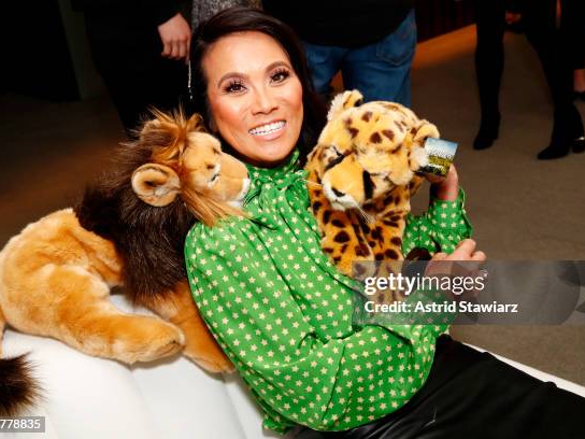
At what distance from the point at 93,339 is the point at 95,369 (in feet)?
0.17

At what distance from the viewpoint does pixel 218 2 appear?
1717 millimetres

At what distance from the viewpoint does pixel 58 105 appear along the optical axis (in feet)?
20.6

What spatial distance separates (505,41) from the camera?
18.8 feet

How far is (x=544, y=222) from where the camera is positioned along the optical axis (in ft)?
9.49

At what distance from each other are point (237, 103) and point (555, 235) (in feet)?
6.59

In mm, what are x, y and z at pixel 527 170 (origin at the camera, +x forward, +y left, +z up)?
(3359, -1246, 259)

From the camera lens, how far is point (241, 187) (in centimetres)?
112

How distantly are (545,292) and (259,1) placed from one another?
1463 millimetres

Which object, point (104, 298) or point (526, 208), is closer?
point (104, 298)

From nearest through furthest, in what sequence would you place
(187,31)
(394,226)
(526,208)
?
1. (394,226)
2. (187,31)
3. (526,208)

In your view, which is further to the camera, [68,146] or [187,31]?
[68,146]

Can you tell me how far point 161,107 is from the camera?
192 centimetres

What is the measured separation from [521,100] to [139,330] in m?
3.89

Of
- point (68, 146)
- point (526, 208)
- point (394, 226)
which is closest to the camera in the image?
point (394, 226)

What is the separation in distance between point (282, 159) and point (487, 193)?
84.3 inches

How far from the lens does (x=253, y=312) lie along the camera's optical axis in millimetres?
1052

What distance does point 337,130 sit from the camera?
3.27 feet

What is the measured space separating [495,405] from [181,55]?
134cm

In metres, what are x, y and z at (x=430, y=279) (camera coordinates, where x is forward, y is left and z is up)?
(1.18, -0.26, -0.11)

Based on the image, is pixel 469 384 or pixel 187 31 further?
pixel 187 31

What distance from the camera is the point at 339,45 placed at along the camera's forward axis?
2.12 metres

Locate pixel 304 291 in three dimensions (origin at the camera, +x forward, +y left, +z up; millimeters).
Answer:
(1125, -22, -127)
